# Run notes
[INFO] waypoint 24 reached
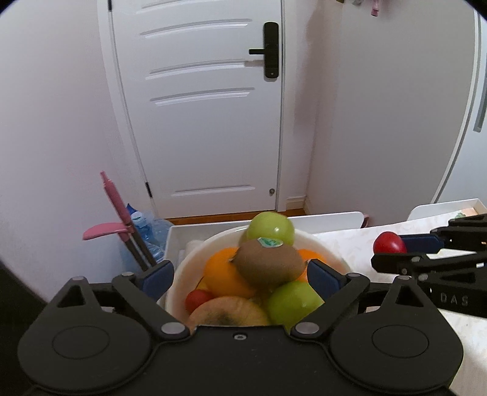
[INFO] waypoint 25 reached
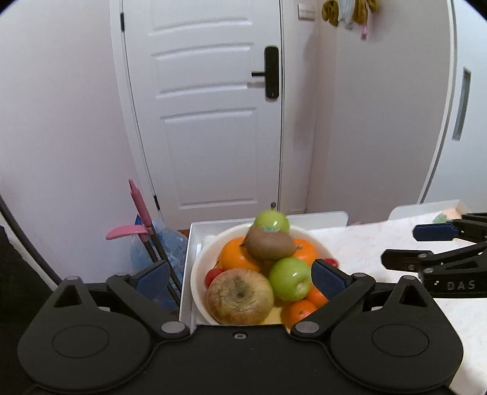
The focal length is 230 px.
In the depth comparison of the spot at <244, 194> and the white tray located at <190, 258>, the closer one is the white tray located at <190, 258>.
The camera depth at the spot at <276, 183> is 131.0 centimeters.
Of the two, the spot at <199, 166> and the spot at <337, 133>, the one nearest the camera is the spot at <337, 133>.
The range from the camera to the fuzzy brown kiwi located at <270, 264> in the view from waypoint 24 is 18.0 centimeters.
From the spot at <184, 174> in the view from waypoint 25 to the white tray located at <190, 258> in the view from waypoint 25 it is 99.2 centimeters.
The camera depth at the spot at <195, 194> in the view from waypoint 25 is 131.4 centimeters.
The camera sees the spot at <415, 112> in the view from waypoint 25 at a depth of 40.5 centimeters.
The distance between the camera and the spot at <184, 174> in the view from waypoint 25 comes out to 122.4 centimeters.
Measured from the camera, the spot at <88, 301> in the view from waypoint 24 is 6.7 centimeters away.
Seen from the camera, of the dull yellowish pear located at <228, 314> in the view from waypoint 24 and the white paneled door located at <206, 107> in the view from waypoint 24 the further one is the white paneled door.
